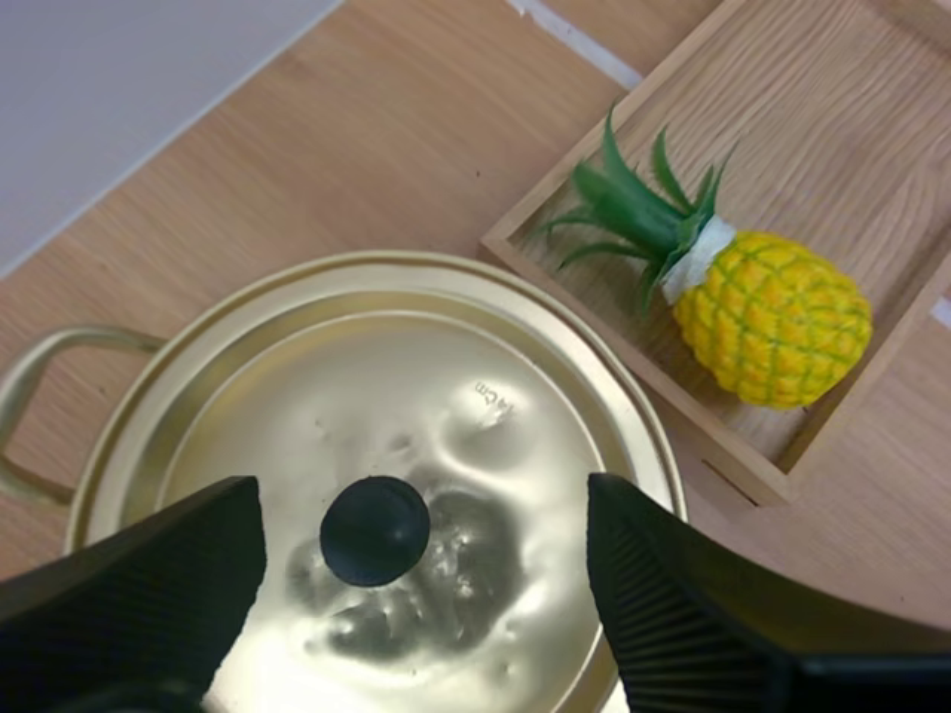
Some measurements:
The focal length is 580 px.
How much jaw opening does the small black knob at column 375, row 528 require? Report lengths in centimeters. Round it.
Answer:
3 centimeters or so.
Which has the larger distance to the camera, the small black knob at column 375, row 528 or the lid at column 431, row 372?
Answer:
The lid.
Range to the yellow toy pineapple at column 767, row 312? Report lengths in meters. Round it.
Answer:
Around 0.20 meters.
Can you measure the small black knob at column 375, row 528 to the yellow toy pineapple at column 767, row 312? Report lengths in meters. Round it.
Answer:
About 0.15 meters apart.
